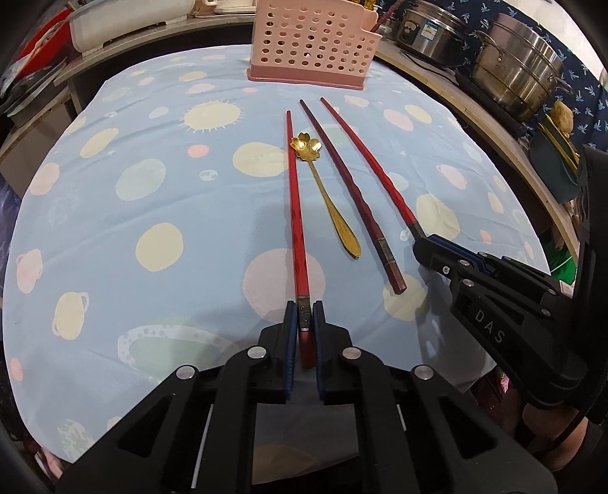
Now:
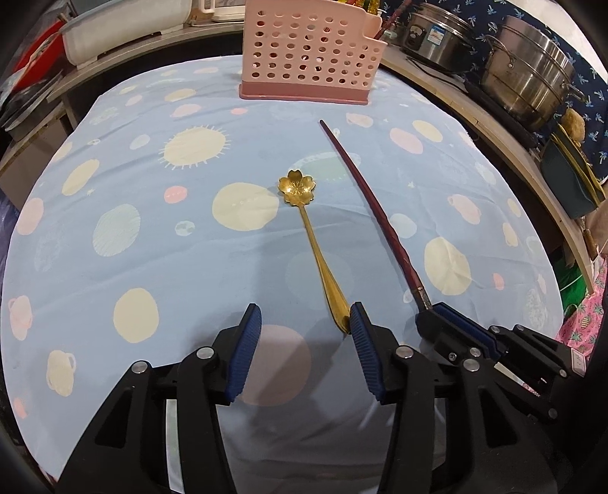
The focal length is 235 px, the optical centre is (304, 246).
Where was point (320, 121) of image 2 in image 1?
[321, 98]
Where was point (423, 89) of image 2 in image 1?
[415, 79]
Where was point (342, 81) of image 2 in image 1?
[341, 68]
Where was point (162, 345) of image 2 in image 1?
[186, 271]
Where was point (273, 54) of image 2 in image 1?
[280, 42]
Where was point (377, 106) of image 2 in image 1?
[372, 91]
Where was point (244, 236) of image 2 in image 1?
[263, 181]
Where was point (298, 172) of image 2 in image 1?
[307, 134]
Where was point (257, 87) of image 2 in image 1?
[265, 70]
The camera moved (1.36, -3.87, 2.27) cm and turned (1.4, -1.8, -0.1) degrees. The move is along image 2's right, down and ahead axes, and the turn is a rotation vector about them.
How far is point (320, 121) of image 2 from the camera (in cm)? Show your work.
In image 1: (321, 98)
Lens distortion: too large to triangulate
Depth by eye ≈ 23.8 cm
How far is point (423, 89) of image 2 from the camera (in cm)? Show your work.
In image 1: (415, 79)
Lens distortion: too large to triangulate
Depth by eye ≈ 40.9 cm
